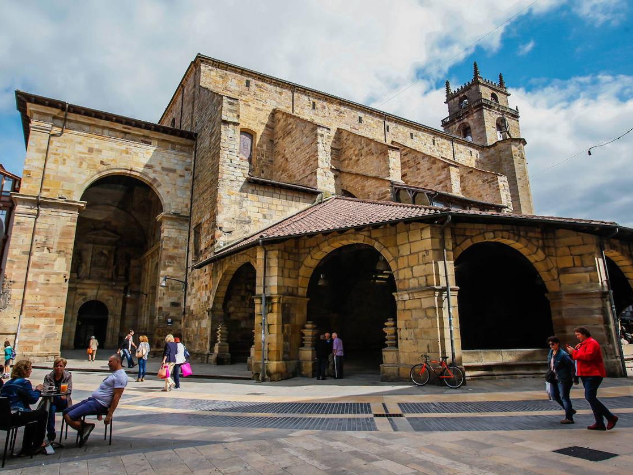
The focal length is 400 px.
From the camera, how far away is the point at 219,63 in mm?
21444

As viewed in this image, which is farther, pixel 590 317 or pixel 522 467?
pixel 590 317

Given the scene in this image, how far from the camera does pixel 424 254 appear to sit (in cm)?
948

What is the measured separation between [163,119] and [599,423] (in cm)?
2777

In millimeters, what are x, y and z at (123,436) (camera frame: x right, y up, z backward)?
(-2433, -2514, -4989)

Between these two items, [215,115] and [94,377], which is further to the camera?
[215,115]

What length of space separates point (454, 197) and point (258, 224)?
907cm

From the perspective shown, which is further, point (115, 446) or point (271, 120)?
point (271, 120)

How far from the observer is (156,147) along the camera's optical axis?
19123 mm

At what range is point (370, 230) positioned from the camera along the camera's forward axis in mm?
10603

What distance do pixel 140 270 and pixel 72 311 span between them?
4627 mm

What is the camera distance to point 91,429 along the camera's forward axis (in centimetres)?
453

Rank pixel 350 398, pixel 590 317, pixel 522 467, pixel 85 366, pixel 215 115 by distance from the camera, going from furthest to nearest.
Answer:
pixel 215 115 > pixel 85 366 > pixel 590 317 > pixel 350 398 > pixel 522 467

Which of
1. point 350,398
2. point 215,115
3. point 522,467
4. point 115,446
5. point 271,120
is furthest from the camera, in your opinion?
point 271,120

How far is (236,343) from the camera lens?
1582 centimetres

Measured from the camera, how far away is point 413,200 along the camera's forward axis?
1715cm

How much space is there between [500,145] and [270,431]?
33.7m

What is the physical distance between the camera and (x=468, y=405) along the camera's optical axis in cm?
660

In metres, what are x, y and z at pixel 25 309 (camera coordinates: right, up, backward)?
(-11.03, -2.73, -14.89)

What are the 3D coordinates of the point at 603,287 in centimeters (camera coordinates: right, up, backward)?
(711, -124, -997)

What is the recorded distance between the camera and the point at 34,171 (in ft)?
53.1

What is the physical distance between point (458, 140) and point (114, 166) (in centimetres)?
2581

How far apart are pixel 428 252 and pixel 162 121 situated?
23.5 m
